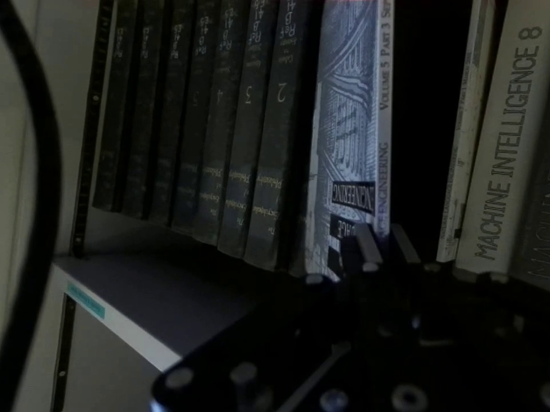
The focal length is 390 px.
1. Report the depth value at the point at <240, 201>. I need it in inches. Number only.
14.9
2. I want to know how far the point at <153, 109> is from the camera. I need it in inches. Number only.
19.7
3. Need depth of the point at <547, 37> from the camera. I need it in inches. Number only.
10.6
